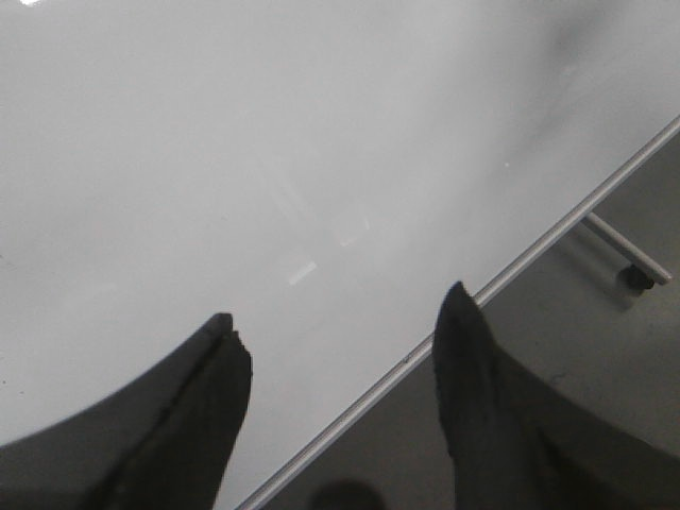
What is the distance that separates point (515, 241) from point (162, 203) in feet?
1.04

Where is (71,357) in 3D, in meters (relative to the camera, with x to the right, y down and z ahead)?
(-0.156, 0.073, 0.305)

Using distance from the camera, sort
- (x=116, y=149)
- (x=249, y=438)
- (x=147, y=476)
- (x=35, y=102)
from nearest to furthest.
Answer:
1. (x=147, y=476)
2. (x=35, y=102)
3. (x=116, y=149)
4. (x=249, y=438)

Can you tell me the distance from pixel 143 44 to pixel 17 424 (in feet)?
0.74

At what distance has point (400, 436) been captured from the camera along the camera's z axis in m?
1.06

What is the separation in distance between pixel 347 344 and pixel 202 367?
0.33 m

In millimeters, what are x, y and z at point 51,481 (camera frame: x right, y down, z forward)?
(-34, 30, 62)

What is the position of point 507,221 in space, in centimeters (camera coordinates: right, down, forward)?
(14.8, -0.9, 46.3)

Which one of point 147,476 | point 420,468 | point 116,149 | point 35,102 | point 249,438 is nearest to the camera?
point 147,476

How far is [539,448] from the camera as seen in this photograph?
0.242ft

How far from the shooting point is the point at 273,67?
12.38 inches

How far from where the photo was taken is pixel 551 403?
0.08 metres

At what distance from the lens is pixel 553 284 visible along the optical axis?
1.21 m

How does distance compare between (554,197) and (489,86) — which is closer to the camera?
(489,86)

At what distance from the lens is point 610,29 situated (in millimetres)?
448

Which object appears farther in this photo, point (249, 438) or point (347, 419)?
point (347, 419)

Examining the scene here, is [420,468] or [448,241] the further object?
[420,468]

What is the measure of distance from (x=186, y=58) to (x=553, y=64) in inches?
11.63

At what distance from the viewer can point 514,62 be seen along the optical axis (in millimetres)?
405

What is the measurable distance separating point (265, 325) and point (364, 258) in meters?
0.09

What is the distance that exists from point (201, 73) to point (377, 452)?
36.79 inches

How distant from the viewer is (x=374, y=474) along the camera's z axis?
3.381 ft

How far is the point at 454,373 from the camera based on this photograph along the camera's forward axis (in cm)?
11.0
